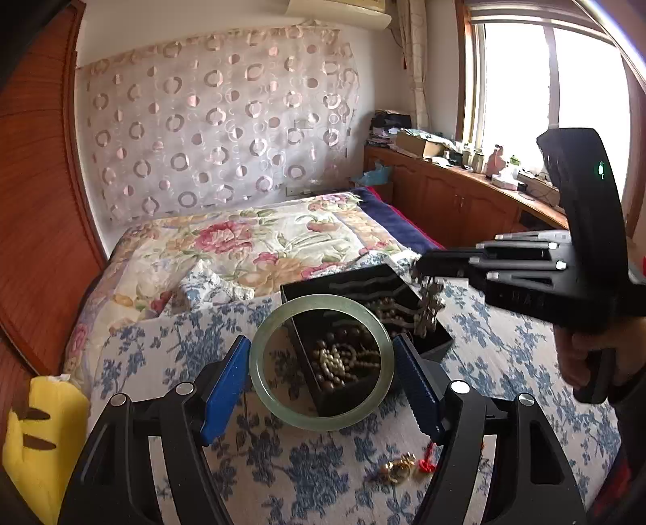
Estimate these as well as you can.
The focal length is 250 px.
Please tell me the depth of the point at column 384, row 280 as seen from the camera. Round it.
29 cm
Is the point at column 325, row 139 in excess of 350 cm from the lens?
nope
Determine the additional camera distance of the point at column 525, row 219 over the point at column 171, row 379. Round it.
74 cm
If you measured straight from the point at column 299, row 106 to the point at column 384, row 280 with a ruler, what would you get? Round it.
194 cm
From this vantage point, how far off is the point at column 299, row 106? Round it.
165 cm
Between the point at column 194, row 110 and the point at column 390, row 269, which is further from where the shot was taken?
the point at column 194, row 110
